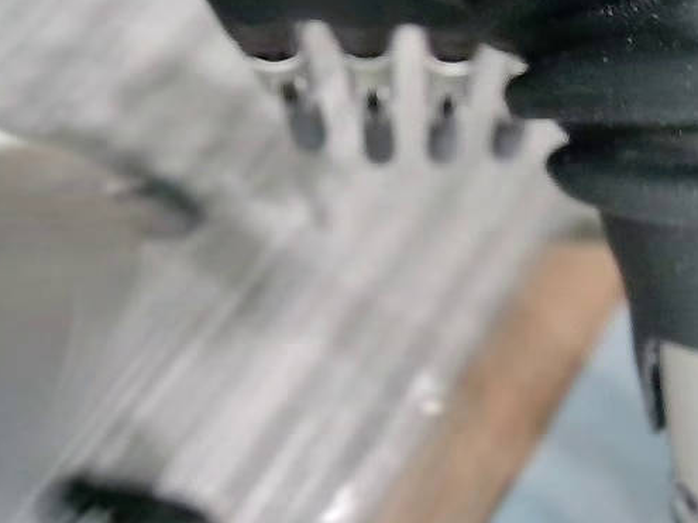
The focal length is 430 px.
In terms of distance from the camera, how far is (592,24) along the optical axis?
5.0cm

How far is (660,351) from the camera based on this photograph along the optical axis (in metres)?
0.067

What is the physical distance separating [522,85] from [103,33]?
1.960 feet

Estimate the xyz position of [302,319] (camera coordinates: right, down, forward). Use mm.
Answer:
(-59, 76, 583)

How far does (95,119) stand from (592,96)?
584 mm

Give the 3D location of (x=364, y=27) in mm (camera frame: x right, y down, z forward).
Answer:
(4, -52, 93)

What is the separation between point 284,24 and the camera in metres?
0.097

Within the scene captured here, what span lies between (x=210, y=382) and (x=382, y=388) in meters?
0.227

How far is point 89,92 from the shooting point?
20.32 inches

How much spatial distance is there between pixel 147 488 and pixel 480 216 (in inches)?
22.09

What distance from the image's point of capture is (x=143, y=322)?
546 millimetres

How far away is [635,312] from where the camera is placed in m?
0.071

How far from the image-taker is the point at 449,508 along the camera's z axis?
1.687ft

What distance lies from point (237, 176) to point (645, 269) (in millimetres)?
535

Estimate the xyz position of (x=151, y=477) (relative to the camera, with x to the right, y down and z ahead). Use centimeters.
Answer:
(-23.7, 26.2, 56.3)

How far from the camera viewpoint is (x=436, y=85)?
0.138 meters

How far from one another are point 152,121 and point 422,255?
38.1 cm

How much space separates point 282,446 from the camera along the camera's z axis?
590mm
